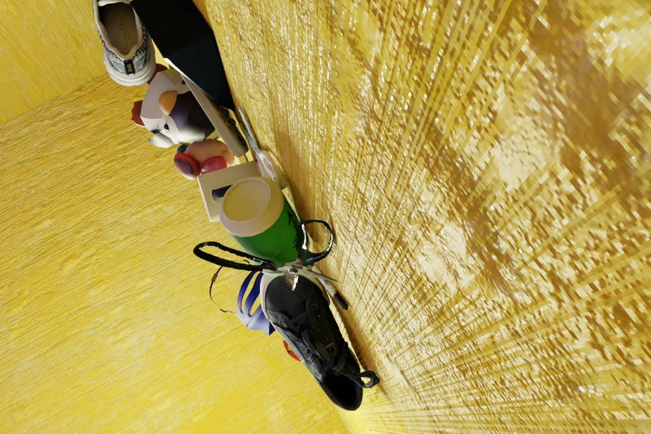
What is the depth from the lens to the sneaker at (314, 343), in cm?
89.1
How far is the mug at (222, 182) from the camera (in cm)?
90.0
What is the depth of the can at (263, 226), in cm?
75.7
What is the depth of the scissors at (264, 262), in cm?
70.5
